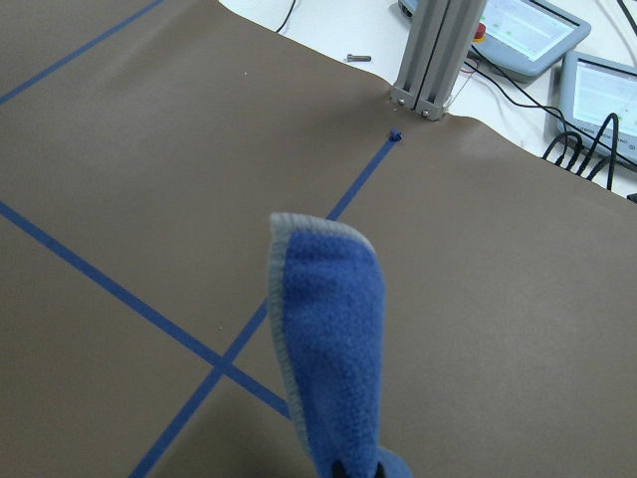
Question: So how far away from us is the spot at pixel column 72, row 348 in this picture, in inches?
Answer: Around 15.1 in.

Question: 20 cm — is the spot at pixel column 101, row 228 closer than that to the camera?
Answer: nope

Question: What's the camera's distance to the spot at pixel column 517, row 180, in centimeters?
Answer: Close to 52.3 cm.

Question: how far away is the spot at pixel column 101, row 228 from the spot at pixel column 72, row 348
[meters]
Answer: Roughly 0.120 m in a straight line.

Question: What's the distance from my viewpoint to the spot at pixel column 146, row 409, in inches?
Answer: I'd estimate 14.3 in.

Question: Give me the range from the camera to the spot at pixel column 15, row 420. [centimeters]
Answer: It's roughly 35.1 cm from the lens.

